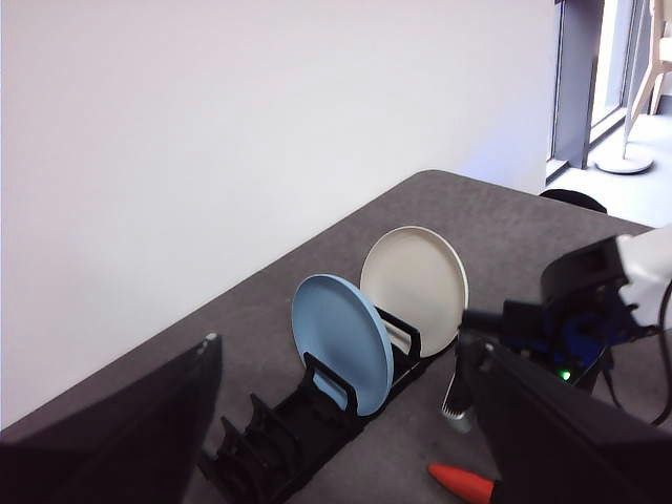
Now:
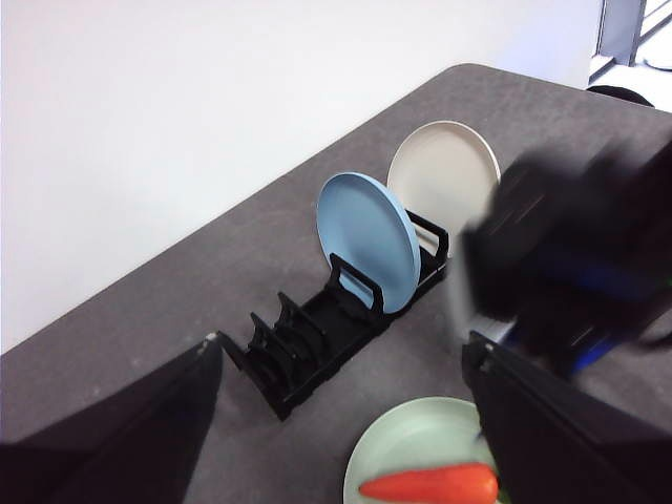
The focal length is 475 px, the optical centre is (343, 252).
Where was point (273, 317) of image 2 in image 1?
[244, 421]
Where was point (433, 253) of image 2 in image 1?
[406, 352]
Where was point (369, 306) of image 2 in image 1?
[343, 407]
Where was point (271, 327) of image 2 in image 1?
[241, 431]
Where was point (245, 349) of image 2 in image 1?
[213, 455]
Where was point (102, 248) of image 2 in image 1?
[70, 346]
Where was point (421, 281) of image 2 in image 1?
[395, 381]
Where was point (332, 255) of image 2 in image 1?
[306, 354]
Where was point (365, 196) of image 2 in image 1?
[340, 297]
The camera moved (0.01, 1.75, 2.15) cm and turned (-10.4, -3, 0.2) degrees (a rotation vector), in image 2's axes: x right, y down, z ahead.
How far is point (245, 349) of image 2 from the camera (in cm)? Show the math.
In image 1: (213, 455)
Lens distortion: small
Corrected for the turn = (213, 455) rotated by (10.4, 3, -0.2) degrees = (247, 358)
Disparity in y = 358 - 349 = 9 px, too small to triangulate
Estimated depth ≈ 70.1 cm
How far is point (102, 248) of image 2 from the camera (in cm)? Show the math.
In image 1: (70, 346)
Lens distortion: small
Corrected for the turn = (70, 346) rotated by (10.4, 3, -0.2) degrees = (107, 258)
Disparity in y = 258 - 248 = 10 px
Pixels from centre = 258 - 252 = 6 px
Depth = (focal length * move down - pixels from centre * move ahead) / disparity = (475 * 1.75 - 6 * 2.15) / 10 = (831.25 - 12.9) / 10 = 818.35 / 10 = 81.8 cm
